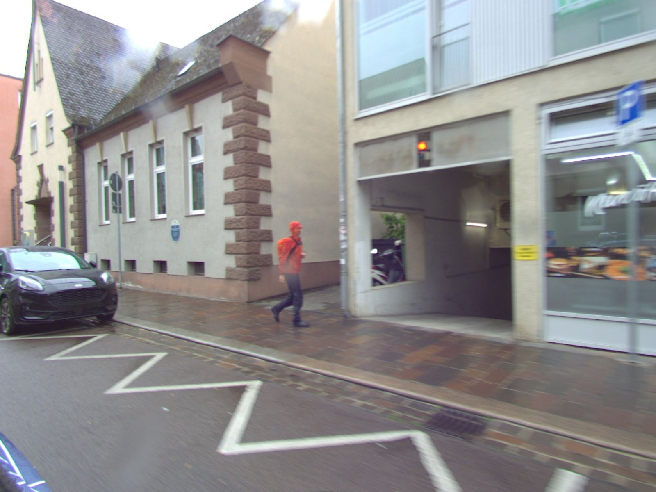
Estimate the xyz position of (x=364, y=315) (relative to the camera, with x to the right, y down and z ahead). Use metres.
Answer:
(1.21, 2.20, 13.44)

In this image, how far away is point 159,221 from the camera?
1239 cm

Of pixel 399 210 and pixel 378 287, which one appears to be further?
pixel 399 210

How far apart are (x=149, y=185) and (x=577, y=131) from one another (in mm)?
11512

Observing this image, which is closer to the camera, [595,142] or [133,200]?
[595,142]

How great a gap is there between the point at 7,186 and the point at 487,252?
28.4 metres

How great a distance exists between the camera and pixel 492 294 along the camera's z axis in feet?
42.2

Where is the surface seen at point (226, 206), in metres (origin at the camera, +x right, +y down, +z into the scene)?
(-2.54, -0.95, 10.23)

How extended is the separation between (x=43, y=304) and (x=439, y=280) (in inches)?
323

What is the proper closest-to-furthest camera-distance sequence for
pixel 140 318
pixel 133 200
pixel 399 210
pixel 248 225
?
pixel 399 210
pixel 248 225
pixel 140 318
pixel 133 200

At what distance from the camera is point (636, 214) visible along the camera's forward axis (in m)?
4.93

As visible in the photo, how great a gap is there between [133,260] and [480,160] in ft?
39.8

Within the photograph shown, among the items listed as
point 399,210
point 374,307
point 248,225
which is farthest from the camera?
point 248,225

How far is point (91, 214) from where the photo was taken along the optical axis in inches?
621

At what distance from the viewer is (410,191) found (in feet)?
29.8

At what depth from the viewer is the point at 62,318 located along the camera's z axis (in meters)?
7.08

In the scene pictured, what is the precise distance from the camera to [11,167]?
25.7m

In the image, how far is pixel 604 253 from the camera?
5.11 meters

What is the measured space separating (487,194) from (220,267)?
825 centimetres

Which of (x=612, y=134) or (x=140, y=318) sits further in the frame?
(x=140, y=318)

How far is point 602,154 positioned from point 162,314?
11683 millimetres

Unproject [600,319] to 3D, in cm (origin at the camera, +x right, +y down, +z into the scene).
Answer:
(340, 89, 511)

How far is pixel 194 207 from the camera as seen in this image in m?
11.6
